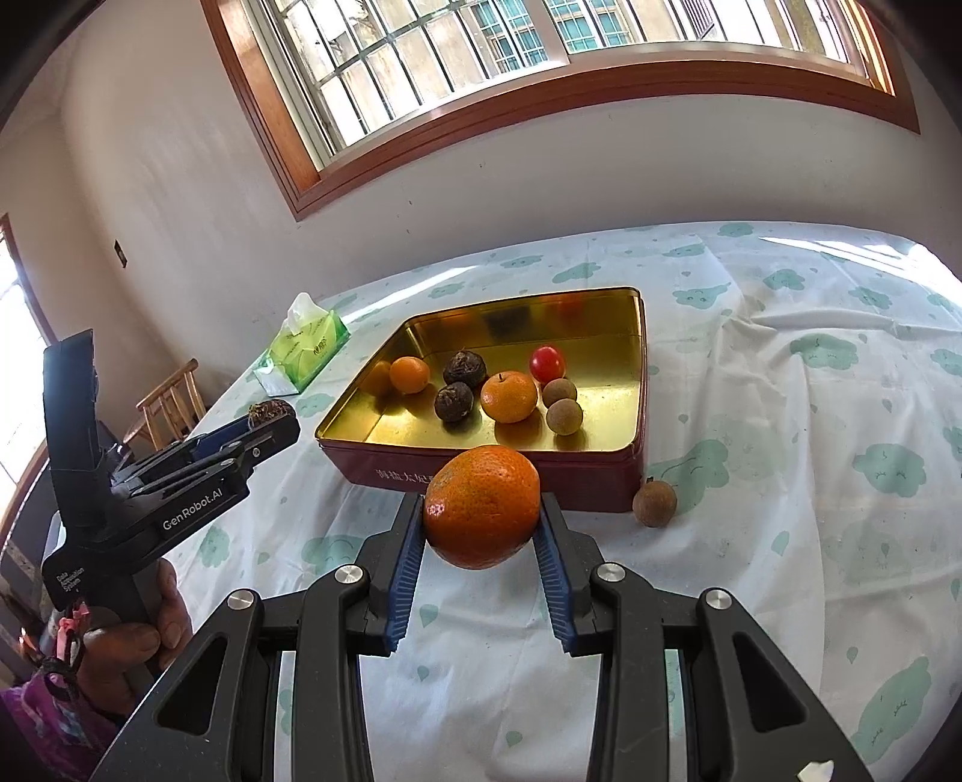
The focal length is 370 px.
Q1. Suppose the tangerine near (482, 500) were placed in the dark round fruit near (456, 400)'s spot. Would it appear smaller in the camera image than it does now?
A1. Yes

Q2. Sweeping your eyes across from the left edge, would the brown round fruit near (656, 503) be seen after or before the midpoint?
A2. After

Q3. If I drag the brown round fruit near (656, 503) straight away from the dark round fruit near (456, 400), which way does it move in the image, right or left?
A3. Right

